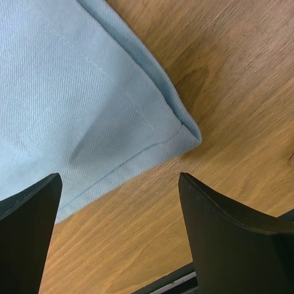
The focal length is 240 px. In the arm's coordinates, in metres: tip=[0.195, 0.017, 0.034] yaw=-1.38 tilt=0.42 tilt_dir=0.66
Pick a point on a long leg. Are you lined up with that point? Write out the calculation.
Long leg: pixel (24, 92)
Where the gripper would land: (127, 160)
Offset right in the image ≈ -0.067 m
Offset up in the image ≈ 0.047 m
Image right, in the arm's axes = (cos(yaw), sin(yaw)) = (cos(-1.38), sin(-1.38)) = (0.190, -0.982)
Image up, in the arm's axes = (-sin(yaw), cos(yaw)) = (0.982, 0.190)
Move = offset right × image right + offset up × image up = -0.067 × (0.190, -0.982) + 0.047 × (0.982, 0.190) = (0.033, 0.075) m
Goal = tip + move = (0.195, 0.017) + (0.033, 0.075) = (0.228, 0.092) m
Length of the move = √(0.033² + 0.075²) = 0.082 m
Lined up (within 0.02 m)? 0.082 ≥ 0.02, so no
